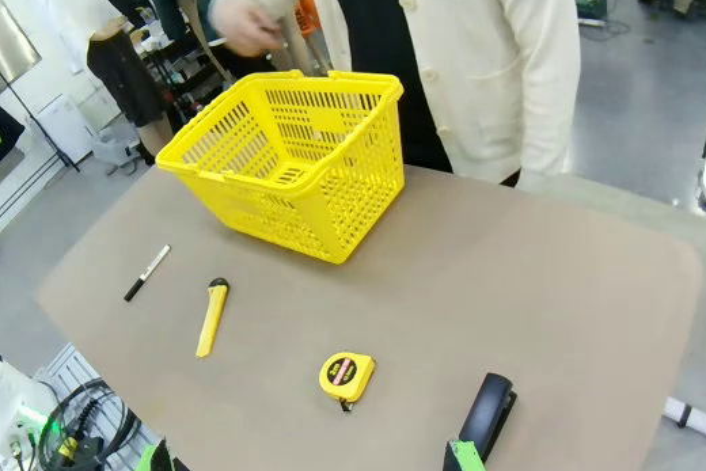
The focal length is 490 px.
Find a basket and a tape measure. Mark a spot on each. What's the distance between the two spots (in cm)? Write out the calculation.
Basket: pixel (292, 158), depth ~ 89.8 cm
Tape measure: pixel (346, 372), depth ~ 58.3 cm
Gap across the image ~ 36.0 cm
Depth gap = 89.8 - 58.3 = 31.5 cm
Total distance = sqrt(gap across the image**2 + depth gap**2) = sqrt(36.0**2 + 31.5**2) = 47.8 cm
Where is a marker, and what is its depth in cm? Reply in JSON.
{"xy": [144, 277], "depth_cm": 100.4}
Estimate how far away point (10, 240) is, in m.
3.653
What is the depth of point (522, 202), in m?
0.646
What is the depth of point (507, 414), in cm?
48.0
